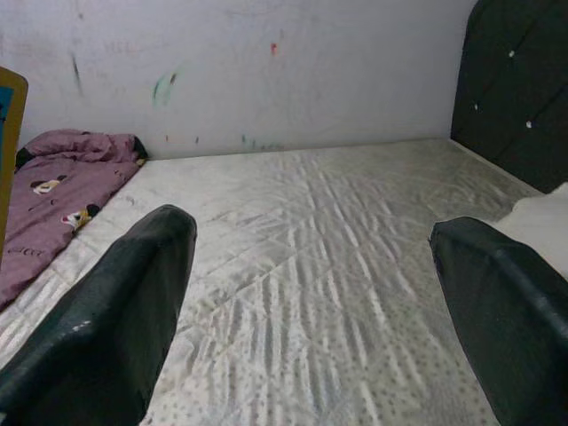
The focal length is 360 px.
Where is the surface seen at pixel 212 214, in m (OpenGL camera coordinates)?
(-0.207, -0.015, -1.025)

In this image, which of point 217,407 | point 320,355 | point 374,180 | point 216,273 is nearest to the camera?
point 217,407

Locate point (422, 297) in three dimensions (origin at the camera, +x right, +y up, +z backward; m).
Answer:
(0.261, -0.169, -0.686)

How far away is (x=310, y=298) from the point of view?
27.61 inches

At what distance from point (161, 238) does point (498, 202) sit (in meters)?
1.11

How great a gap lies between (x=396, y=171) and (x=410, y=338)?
0.73 m

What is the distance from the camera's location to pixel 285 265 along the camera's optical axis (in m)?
0.80

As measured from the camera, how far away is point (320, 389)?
529mm

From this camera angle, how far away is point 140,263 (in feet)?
0.23

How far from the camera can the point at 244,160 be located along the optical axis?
1.41 metres

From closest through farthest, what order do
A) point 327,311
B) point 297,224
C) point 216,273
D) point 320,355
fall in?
1. point 320,355
2. point 327,311
3. point 216,273
4. point 297,224

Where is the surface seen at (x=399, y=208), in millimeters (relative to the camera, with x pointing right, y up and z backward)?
(319, 3, -1003)

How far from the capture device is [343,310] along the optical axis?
2.191 ft

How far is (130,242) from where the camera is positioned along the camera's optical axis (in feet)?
0.24

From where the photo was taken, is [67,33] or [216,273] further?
[67,33]

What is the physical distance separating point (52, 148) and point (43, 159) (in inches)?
2.16

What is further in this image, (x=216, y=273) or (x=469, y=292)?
(x=216, y=273)

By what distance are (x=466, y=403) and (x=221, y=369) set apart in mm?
361

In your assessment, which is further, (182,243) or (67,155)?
(67,155)

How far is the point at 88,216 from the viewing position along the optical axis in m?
1.04

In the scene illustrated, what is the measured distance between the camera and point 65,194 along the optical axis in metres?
1.14

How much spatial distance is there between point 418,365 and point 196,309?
1.328 feet

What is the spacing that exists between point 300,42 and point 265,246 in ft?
2.79
